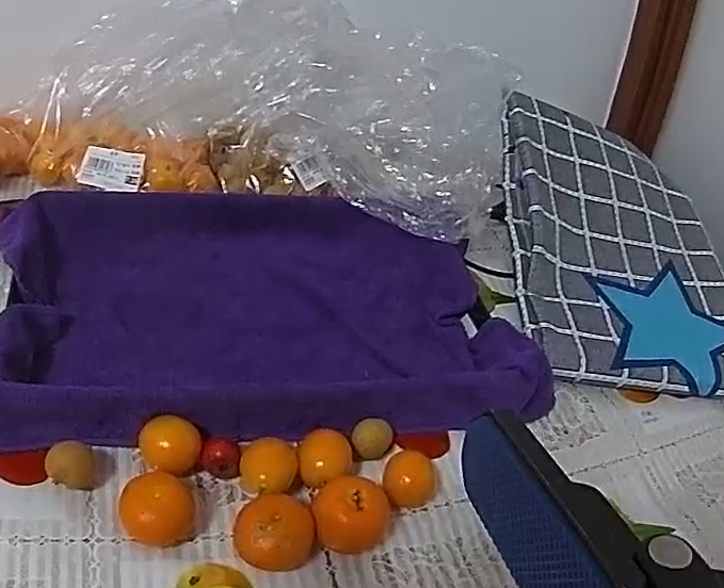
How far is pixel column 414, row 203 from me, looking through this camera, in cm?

It's roughly 55.2cm from the lens.

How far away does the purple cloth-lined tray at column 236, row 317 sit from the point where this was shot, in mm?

Around 453mm.

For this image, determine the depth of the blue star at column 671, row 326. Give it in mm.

Roughly 528mm.

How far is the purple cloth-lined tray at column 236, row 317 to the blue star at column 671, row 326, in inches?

It comes to 14.5in.

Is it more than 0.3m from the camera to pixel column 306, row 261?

yes

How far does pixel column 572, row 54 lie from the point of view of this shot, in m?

0.755m, roughly.

